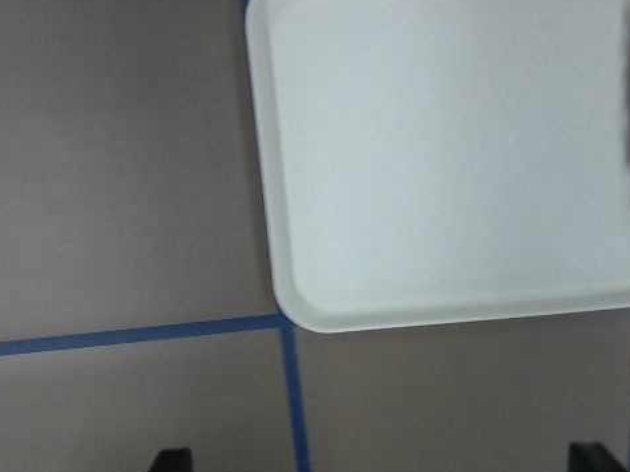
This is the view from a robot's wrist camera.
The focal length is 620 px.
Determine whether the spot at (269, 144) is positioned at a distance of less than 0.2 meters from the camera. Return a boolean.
False
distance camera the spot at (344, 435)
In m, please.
The depth is 0.439 meters.
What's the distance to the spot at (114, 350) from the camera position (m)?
I'd estimate 0.417 meters.
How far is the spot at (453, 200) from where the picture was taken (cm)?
Estimated at 38.0 centimeters.
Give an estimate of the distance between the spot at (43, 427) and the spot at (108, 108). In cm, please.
I'd say 23.1 centimeters.
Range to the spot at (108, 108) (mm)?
I'd say 365 millimeters.
